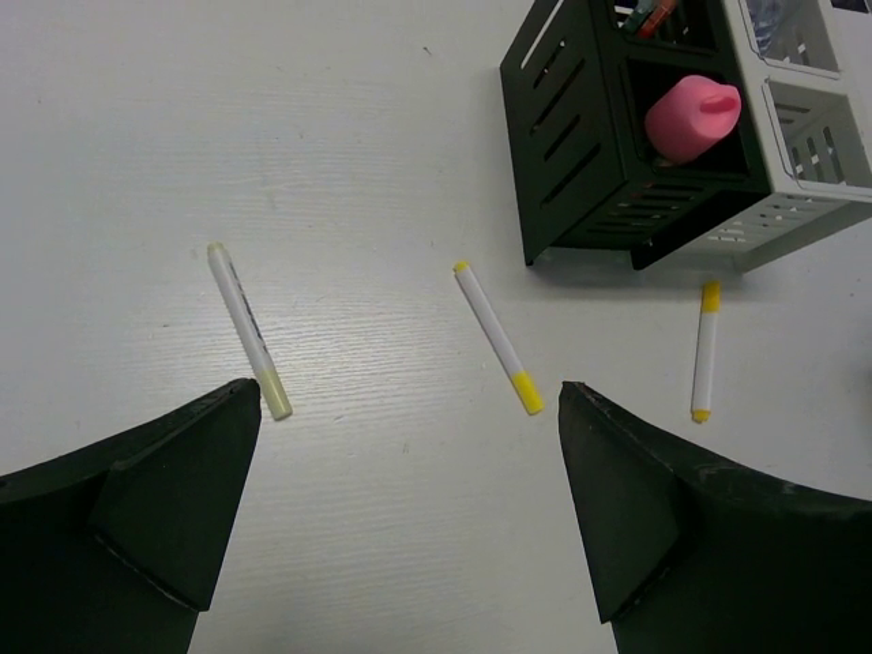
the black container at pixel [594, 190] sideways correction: 10.8 centimetres right
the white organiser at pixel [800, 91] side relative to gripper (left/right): right
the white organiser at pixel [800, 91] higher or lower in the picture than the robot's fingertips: higher
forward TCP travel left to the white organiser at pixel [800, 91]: 28.3 centimetres
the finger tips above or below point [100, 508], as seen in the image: above
